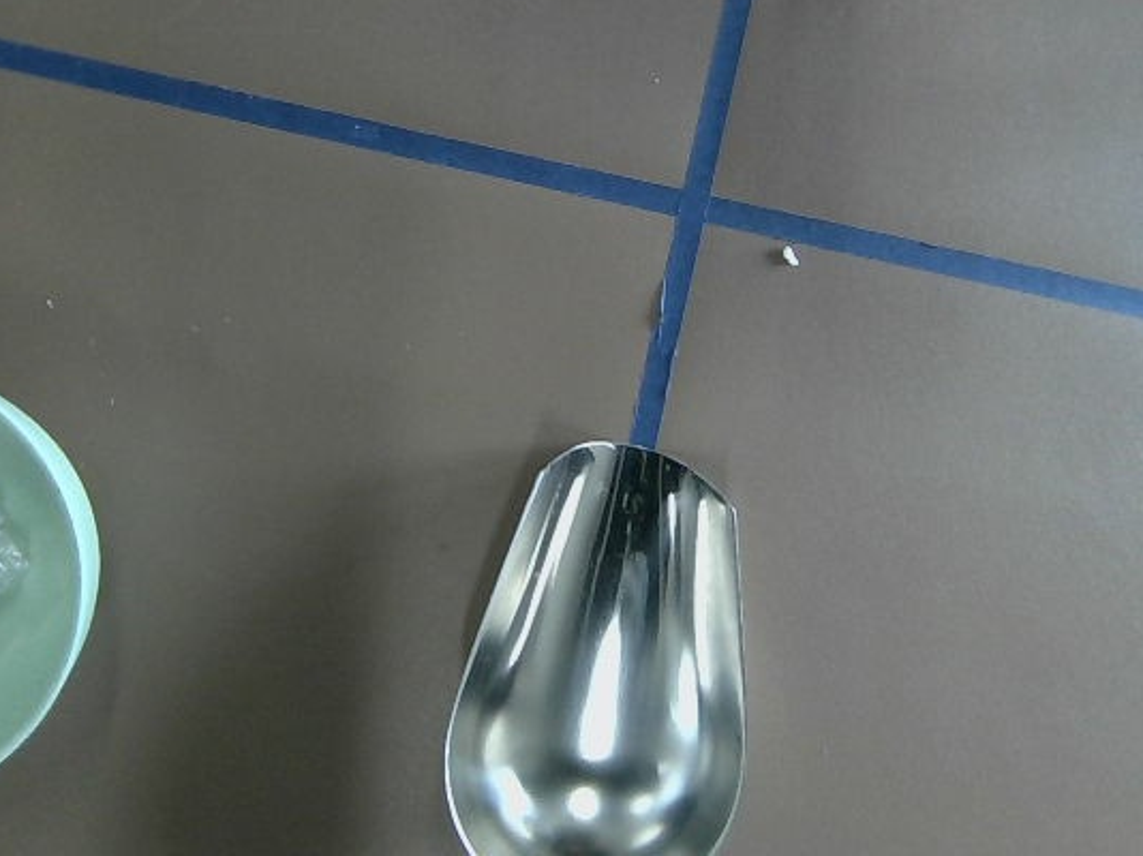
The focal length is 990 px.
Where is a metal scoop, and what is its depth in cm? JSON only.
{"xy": [596, 728], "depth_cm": 33.1}
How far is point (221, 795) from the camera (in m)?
0.348
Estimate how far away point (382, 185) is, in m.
0.351
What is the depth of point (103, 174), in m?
0.345
